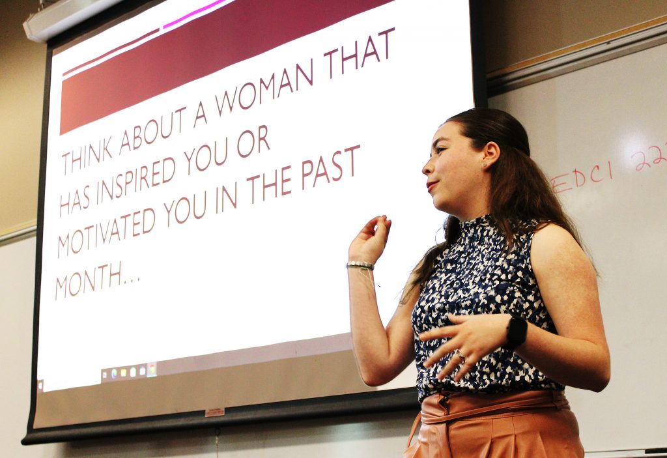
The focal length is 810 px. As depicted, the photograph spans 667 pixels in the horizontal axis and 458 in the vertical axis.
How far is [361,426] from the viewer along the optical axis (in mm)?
2314

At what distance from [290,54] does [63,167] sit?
1.20 m

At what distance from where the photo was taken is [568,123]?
2137 mm

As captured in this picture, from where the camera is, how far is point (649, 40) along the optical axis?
2.05 meters

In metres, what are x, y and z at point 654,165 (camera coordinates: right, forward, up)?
(0.78, 1.97, 0.15)

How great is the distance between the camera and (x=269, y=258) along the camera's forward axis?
99.9 inches

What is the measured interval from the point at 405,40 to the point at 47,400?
1882 millimetres

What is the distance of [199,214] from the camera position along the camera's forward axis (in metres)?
2.79

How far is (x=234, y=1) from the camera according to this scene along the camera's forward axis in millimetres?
2920

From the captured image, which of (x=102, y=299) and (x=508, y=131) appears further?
(x=102, y=299)

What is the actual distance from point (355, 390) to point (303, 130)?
2.74ft

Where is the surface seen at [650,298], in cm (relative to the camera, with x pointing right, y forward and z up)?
(75, 192, -16)

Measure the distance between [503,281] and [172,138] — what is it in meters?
2.09

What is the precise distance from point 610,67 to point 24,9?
2.89 metres

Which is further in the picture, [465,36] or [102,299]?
[102,299]

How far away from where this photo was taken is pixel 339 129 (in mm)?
2455

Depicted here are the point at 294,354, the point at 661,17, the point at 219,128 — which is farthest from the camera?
the point at 219,128

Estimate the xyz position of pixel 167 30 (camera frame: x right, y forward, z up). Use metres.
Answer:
(-0.64, 3.12, 0.76)

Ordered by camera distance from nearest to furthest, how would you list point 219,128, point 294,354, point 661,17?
point 661,17 < point 294,354 < point 219,128

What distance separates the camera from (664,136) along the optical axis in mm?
1972

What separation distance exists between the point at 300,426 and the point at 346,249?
22.0 inches

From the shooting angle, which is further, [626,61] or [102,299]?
[102,299]

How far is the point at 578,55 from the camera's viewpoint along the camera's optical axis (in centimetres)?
215
